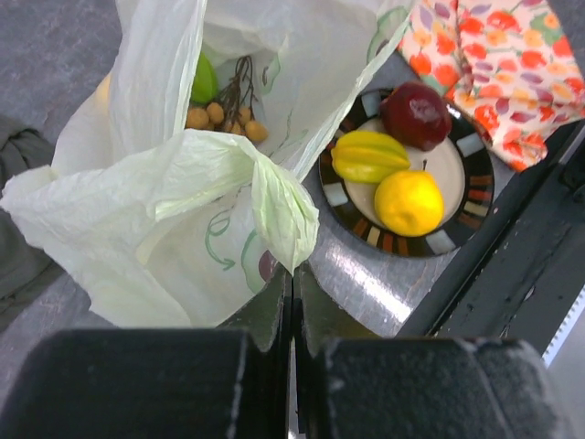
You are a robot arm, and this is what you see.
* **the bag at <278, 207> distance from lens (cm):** 12.7
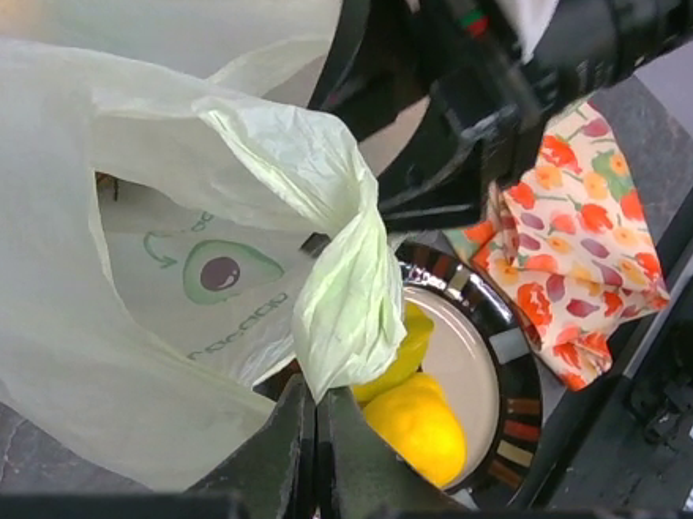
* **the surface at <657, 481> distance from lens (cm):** 53.4
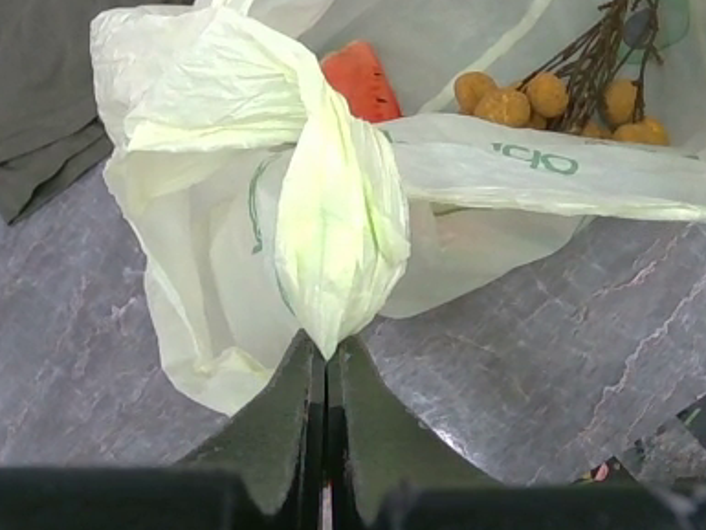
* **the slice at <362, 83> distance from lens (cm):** 40.4
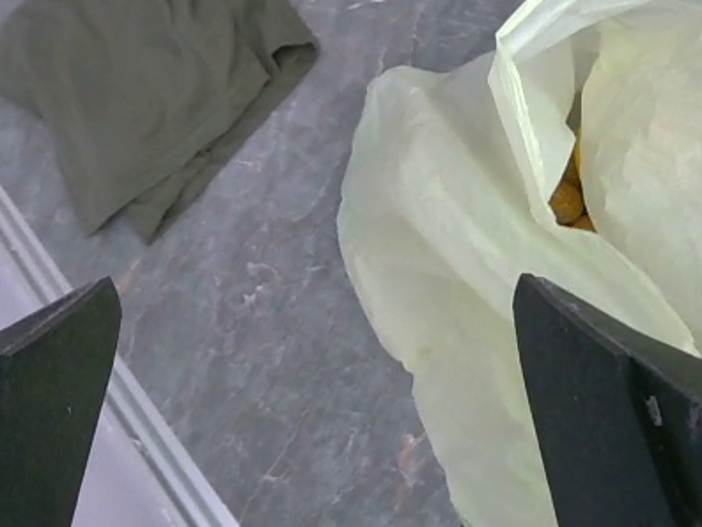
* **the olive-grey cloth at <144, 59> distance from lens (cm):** 56.9
